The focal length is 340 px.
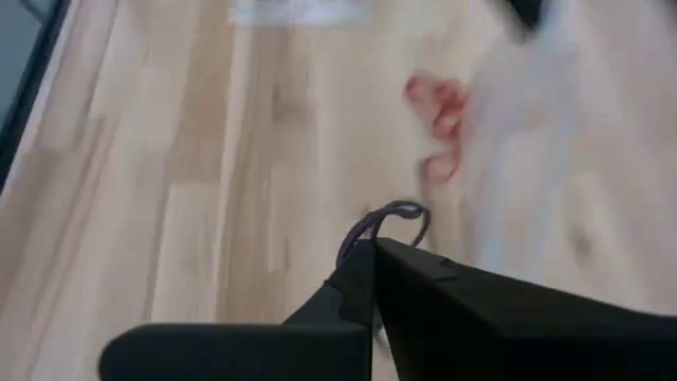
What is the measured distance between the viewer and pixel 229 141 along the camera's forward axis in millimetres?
320

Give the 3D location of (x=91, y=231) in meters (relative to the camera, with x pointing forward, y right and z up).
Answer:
(0.281, -0.206, -0.032)

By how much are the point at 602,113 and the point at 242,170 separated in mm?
369

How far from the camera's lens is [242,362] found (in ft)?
0.11

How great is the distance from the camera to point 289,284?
0.27 m

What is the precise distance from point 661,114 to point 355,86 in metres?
0.32

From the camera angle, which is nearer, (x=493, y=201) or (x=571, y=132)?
(x=493, y=201)

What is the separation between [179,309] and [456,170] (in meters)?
0.26

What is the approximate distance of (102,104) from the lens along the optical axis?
32.9cm

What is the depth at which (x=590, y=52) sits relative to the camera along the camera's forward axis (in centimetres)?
38.5

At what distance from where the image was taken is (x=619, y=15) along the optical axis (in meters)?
0.41

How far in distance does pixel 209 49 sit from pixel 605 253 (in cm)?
42.7

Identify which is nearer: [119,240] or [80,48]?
[119,240]

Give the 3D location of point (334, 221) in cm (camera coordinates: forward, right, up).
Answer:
(29.4, -0.4, -2.5)

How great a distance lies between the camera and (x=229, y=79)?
347 mm

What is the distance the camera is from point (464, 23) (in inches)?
15.46

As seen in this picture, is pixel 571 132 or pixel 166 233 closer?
pixel 166 233

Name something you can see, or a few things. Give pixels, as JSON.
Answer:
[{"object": "dark rubber band", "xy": [380, 218]}]
